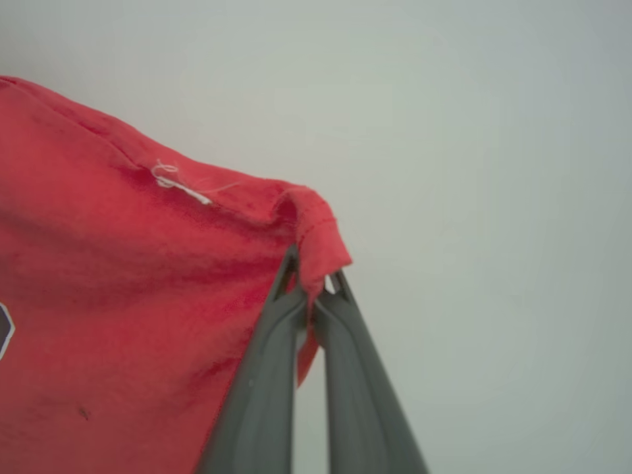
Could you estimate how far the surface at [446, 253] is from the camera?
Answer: 29.5 centimetres.
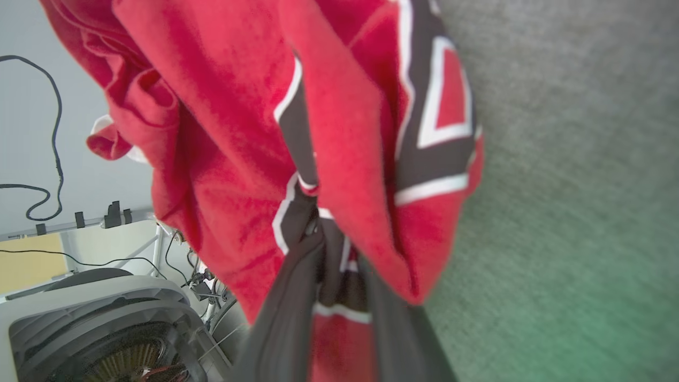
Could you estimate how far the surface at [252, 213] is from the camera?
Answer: 11.0 centimetres.
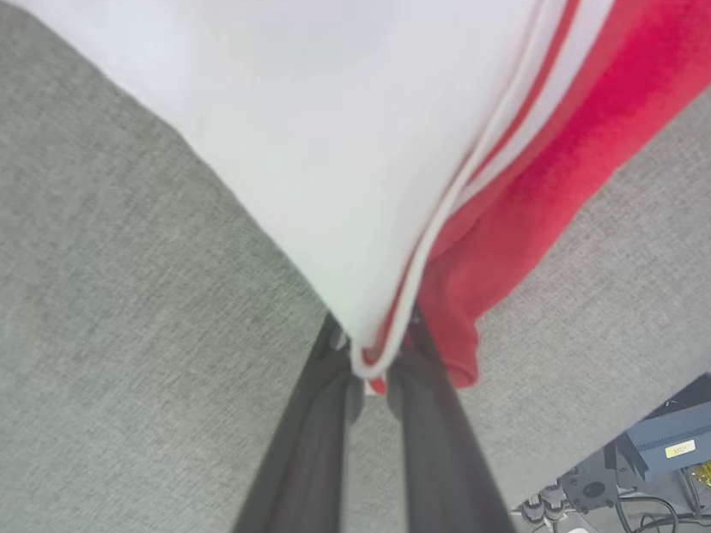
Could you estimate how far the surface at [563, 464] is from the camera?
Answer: 17.5 centimetres.
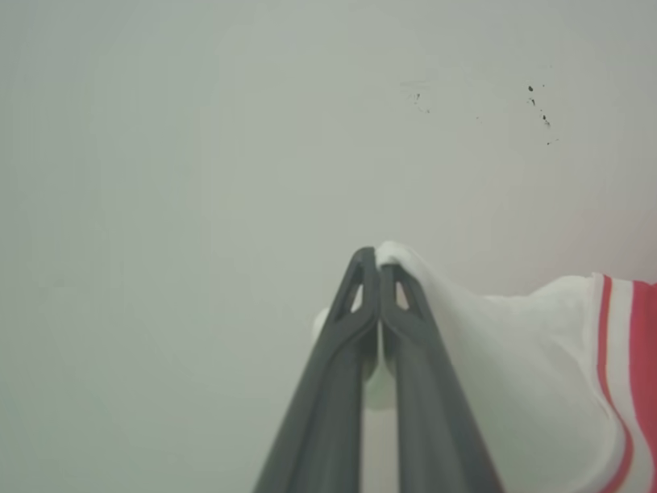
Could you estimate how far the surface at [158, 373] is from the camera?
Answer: 34.1 centimetres.
